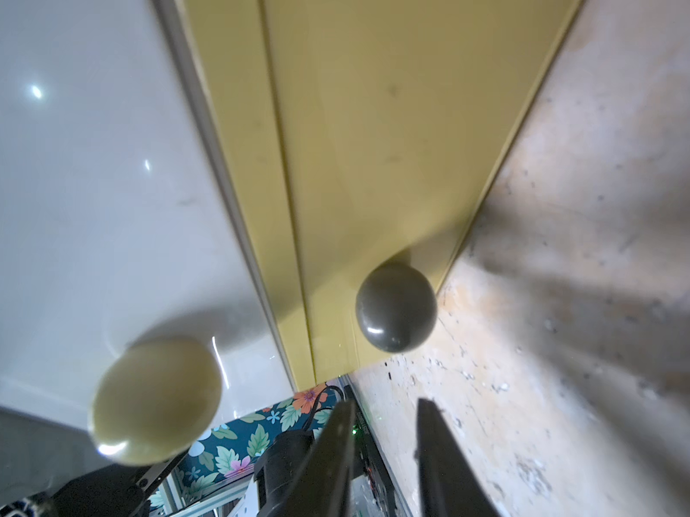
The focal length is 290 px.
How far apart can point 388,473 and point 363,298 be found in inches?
13.63

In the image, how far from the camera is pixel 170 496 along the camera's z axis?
686 millimetres

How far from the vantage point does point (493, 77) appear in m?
0.06

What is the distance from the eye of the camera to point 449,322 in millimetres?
130

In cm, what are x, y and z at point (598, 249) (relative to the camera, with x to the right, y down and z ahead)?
(5.8, -0.2, 6.0)

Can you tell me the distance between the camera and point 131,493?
0.780ft

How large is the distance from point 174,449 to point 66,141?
0.228ft

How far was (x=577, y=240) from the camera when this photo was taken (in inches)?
2.54

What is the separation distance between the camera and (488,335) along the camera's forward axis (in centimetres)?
10.5

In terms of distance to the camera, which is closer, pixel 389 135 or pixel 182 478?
pixel 389 135

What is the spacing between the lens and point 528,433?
0.10 metres

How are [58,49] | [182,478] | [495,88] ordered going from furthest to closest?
[182,478], [495,88], [58,49]

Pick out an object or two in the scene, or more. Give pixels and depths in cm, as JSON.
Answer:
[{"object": "pale knob", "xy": [155, 403], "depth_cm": 7.7}, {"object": "shut yellow drawer", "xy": [374, 134], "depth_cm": 5.9}]

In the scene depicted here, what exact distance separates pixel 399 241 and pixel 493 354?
0.06 metres

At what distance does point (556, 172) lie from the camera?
6.6cm

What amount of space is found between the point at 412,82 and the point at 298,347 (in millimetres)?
98

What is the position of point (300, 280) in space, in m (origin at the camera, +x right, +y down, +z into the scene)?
(-0.012, 0.006, 0.088)

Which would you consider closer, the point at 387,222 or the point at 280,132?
the point at 280,132
